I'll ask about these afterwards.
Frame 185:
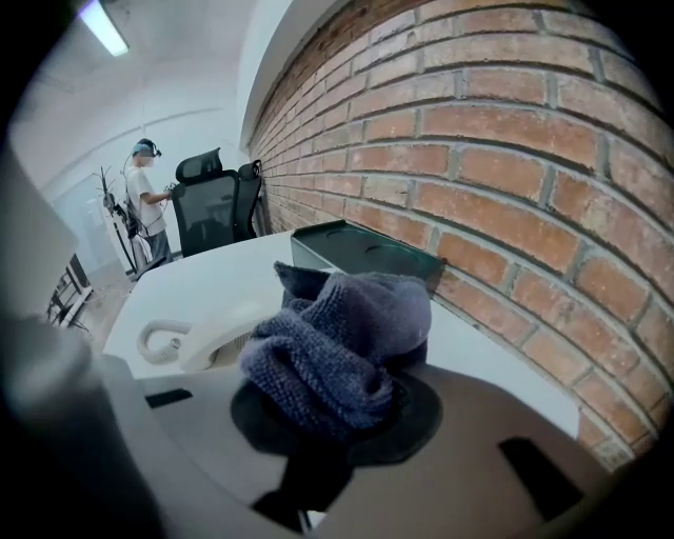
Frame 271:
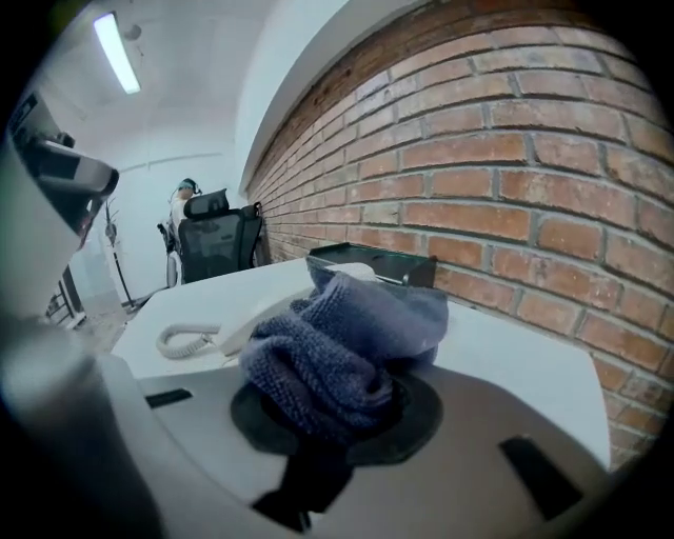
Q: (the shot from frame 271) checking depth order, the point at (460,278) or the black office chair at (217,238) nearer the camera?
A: It looks like the point at (460,278) is nearer.
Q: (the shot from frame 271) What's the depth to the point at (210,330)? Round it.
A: Its depth is about 19 centimetres.
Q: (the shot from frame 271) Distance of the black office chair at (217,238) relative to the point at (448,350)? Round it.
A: That's roughly 118 centimetres.
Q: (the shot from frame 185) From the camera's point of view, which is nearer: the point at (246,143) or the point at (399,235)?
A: The point at (399,235), by the look of it.
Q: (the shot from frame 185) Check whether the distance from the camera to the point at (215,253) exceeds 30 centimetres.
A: Yes.
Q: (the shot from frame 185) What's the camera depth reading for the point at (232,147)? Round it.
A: The point at (232,147) sits about 181 centimetres away.
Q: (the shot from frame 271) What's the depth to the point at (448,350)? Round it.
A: About 17 centimetres.
